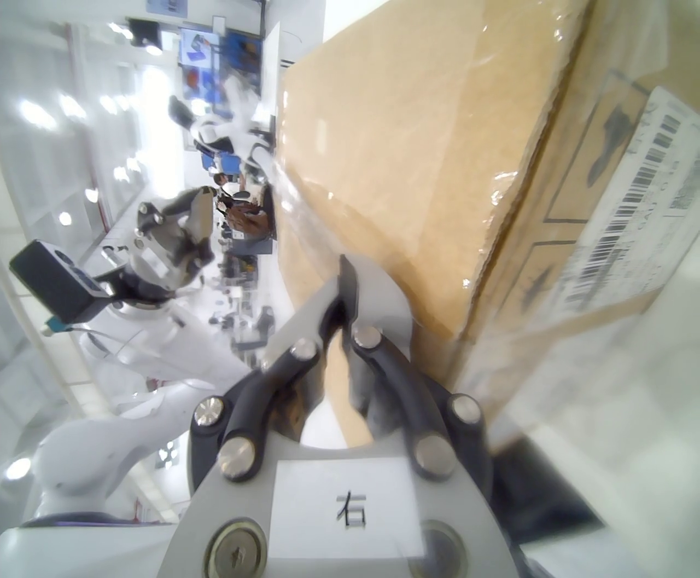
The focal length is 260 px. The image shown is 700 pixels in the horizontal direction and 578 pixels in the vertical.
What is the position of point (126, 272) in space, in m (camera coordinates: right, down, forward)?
(-0.230, -0.009, 0.272)

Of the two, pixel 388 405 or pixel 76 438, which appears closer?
pixel 388 405

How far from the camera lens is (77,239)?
4858 mm

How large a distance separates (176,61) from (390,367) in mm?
6745

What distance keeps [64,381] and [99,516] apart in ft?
19.922

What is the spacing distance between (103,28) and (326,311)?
279.34 inches

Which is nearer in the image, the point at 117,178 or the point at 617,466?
the point at 617,466

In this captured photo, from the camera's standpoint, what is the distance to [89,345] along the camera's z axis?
0.320 metres

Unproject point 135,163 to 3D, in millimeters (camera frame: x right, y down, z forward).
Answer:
(-4147, -2352, 5071)

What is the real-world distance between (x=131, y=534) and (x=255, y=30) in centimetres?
692.2

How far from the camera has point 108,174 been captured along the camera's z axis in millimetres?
5007

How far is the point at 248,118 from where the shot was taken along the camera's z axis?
2.225 m

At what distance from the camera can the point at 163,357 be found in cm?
35.1

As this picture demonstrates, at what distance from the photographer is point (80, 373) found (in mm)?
4305

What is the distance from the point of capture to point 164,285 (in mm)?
271

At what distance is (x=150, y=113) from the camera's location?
4767mm

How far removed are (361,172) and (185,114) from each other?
9.027ft

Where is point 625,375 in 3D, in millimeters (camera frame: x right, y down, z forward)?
(180, 60, 153)

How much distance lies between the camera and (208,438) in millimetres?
70

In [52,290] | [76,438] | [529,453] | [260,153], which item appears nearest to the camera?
[52,290]

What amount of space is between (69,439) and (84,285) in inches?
14.59

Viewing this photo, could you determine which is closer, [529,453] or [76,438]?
[529,453]

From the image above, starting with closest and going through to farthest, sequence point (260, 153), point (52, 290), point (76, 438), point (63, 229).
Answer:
point (52, 290) → point (76, 438) → point (260, 153) → point (63, 229)
